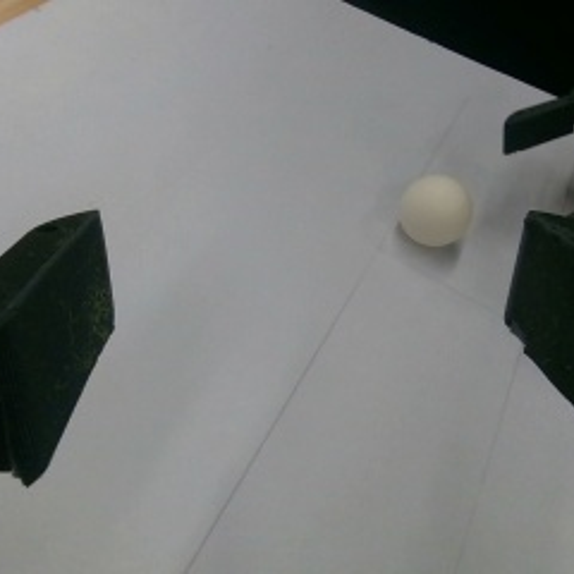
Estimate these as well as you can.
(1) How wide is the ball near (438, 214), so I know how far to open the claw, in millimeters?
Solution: 38 mm
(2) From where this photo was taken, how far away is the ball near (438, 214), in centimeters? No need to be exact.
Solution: 28 cm
